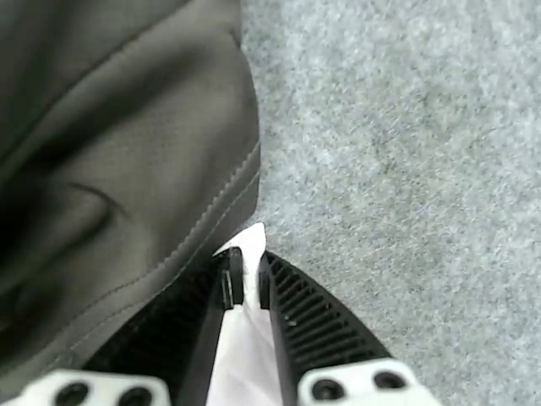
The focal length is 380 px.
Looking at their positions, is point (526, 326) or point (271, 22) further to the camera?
point (526, 326)

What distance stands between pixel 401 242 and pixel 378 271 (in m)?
0.014

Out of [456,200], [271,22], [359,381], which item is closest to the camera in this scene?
[359,381]

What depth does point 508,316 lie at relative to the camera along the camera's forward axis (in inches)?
6.37

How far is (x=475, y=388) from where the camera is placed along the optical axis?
165 millimetres

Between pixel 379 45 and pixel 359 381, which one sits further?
pixel 379 45

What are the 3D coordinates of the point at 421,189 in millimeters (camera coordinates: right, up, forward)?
(59, 3, 142)

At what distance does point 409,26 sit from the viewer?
128 mm

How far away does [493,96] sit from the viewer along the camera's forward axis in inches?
5.48

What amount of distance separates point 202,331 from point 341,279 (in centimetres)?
6.6

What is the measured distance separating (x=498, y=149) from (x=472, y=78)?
1.15 inches

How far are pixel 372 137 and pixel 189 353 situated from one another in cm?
9.1

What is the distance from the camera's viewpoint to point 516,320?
16.3cm

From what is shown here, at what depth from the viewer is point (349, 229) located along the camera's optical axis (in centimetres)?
14.0

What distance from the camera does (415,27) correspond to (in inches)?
5.05

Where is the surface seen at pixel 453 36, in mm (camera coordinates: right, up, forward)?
(66, 55, 131)

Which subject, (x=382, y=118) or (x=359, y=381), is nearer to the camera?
(x=359, y=381)

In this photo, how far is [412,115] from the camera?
5.30 inches

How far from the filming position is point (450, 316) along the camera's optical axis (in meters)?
0.156

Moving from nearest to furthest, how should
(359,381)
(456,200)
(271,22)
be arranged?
(359,381)
(271,22)
(456,200)

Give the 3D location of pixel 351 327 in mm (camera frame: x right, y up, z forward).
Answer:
(22, -31, 92)

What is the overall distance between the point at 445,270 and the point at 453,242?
0.45 inches

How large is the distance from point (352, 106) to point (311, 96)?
0.015 metres
